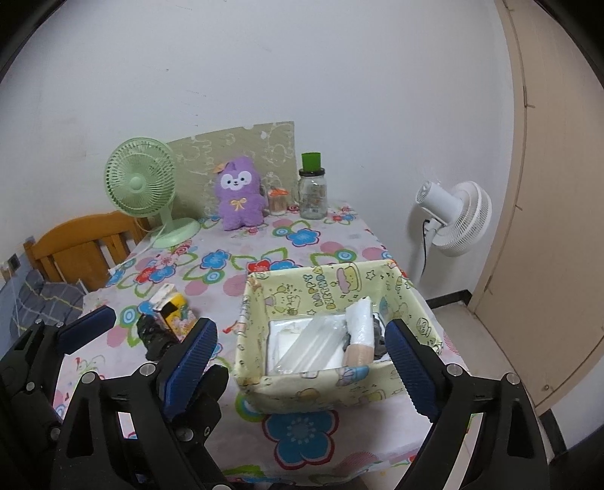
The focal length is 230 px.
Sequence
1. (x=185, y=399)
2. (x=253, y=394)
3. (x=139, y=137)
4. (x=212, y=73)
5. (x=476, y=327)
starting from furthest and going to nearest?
(x=476, y=327), (x=212, y=73), (x=139, y=137), (x=253, y=394), (x=185, y=399)

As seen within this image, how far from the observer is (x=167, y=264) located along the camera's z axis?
515 millimetres

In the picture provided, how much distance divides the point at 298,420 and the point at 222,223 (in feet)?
1.81

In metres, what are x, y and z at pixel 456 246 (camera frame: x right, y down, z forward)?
(0.508, -0.039, 0.631)

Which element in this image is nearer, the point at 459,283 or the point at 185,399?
the point at 185,399

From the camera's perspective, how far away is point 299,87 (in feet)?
1.86

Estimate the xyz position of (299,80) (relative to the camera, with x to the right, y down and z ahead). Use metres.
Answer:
(-0.004, -0.541, 0.556)

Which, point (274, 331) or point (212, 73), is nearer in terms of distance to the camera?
point (274, 331)

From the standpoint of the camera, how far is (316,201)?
630mm

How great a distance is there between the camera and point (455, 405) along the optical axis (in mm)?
49

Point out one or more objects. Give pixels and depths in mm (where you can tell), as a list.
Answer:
- white fan (457, 219): 643 mm
- green lid (311, 162): 580 mm
- yellow tissue pack (172, 309): 292 mm
- small toothpick jar (278, 202): 678 mm
- purple plush (238, 194): 614 mm
- door (559, 226)

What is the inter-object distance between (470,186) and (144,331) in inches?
37.84

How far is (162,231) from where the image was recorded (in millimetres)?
593

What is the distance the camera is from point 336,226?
0.62 m

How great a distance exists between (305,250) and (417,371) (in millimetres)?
455

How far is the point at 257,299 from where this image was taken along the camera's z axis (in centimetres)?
28.9

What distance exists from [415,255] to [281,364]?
0.91 metres

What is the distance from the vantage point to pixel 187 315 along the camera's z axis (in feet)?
1.03
